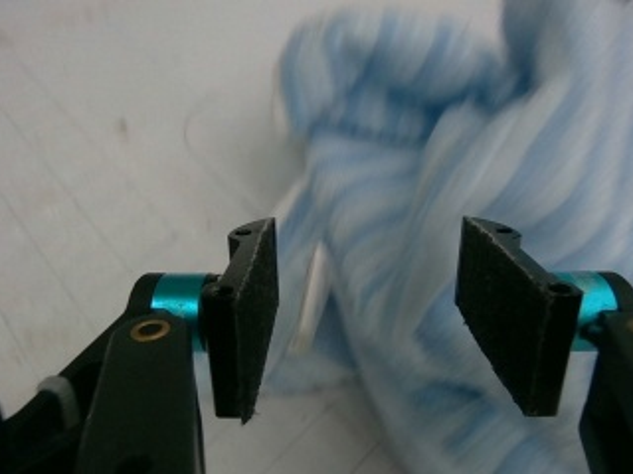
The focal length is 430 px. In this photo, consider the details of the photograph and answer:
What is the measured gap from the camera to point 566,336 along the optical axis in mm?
68

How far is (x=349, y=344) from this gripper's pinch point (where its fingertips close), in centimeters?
5.7

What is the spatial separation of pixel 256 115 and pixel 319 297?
0.365 feet

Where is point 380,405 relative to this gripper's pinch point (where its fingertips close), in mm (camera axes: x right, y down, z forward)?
(11, 51, 32)

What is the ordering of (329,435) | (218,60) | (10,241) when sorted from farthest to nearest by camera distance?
(218,60), (10,241), (329,435)

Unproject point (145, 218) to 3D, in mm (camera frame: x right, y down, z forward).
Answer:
(-77, -8, 194)

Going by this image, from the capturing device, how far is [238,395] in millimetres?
73

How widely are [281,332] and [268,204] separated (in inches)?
2.40

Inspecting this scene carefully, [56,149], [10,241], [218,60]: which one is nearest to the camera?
[10,241]

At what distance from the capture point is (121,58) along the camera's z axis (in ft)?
0.840

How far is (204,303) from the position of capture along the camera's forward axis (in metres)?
0.071

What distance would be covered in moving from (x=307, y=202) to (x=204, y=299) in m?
0.114

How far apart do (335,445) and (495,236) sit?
9.2cm

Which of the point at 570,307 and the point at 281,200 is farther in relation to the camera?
the point at 281,200

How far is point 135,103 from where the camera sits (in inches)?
9.21

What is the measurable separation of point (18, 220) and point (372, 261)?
0.533ft

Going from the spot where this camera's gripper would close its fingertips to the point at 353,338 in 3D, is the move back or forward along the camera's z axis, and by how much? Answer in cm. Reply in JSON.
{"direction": "forward", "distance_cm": 4.3}

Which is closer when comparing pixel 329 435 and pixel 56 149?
pixel 329 435

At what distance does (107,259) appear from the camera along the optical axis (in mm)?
183

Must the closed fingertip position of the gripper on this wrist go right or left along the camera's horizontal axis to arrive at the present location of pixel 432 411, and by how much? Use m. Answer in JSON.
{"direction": "right", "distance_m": 0.022}

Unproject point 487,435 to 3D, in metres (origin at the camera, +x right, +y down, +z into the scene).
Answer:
(0.045, 0.053, 0.113)

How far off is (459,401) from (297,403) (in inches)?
2.23

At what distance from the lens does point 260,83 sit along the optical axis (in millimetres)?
238

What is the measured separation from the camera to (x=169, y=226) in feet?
0.625

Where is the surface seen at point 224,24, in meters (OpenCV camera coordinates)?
(-0.057, -0.133, 0.269)

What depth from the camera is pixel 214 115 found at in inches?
8.91
